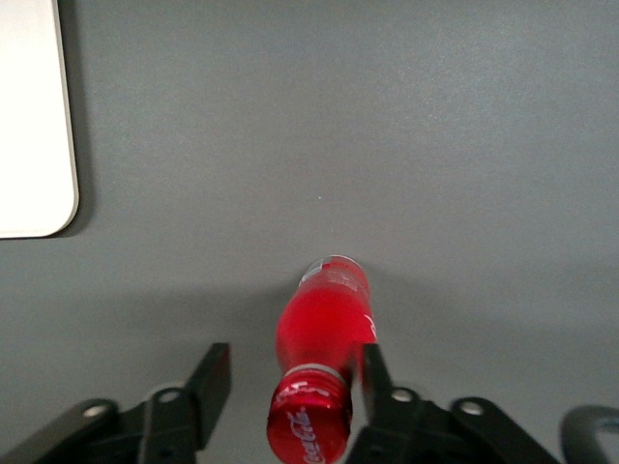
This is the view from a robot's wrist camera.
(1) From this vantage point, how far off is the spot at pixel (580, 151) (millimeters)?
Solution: 268 millimeters
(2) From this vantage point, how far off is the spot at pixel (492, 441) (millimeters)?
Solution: 85 millimeters
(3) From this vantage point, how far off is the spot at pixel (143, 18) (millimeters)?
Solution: 279 millimeters
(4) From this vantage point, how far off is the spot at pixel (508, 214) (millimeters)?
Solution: 276 millimeters
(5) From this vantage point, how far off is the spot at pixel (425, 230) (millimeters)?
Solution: 282 millimeters
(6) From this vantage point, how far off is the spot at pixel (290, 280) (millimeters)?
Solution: 294 millimeters
